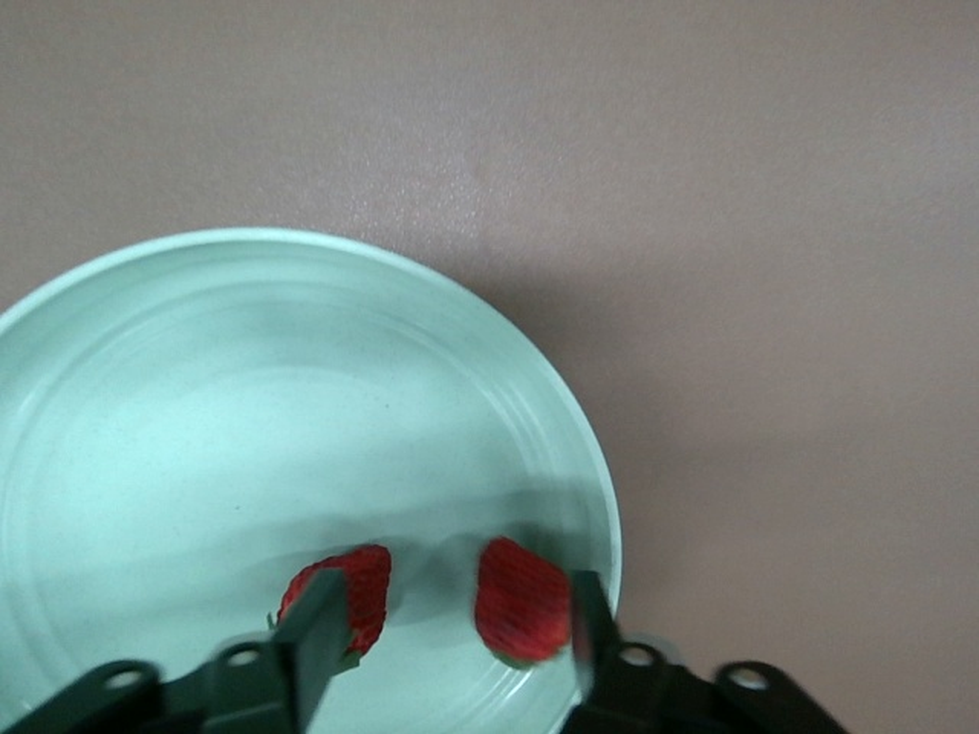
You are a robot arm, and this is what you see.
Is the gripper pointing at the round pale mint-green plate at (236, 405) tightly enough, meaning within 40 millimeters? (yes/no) no
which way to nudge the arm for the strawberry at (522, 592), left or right The answer is right.
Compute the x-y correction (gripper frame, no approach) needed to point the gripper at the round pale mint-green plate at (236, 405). It's 6.7 centimeters left and 5.1 centimeters up in the gripper's frame.
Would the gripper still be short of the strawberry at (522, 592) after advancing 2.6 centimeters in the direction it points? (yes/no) no
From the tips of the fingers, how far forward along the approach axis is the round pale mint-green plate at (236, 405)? It's 1.8 centimeters.
